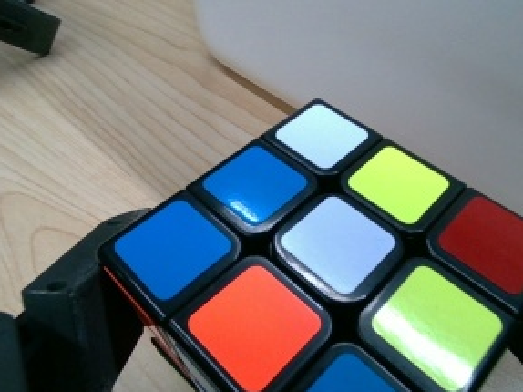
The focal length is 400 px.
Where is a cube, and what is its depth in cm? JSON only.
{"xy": [334, 274], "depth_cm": 6.9}
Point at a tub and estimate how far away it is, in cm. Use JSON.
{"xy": [460, 101], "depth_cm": 12.1}
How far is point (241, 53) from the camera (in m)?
0.190
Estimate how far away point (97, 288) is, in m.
0.072
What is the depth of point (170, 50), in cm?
24.1
